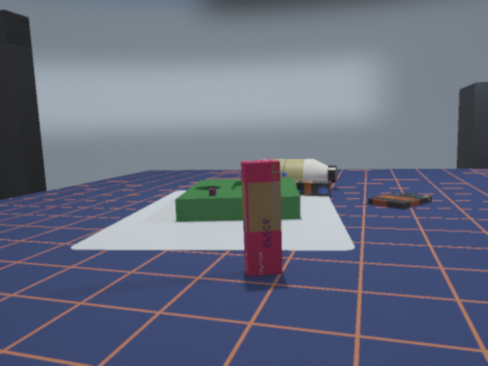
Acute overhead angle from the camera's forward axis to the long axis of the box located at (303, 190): 66 deg
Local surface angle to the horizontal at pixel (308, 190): 90 deg
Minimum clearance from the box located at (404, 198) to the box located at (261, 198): 26 centimeters
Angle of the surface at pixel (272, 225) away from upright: 0 deg
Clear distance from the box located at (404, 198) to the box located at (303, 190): 8 centimeters
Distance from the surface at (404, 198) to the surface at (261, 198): 32 centimeters
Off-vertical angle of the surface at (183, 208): 0 deg
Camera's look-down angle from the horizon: 8 deg
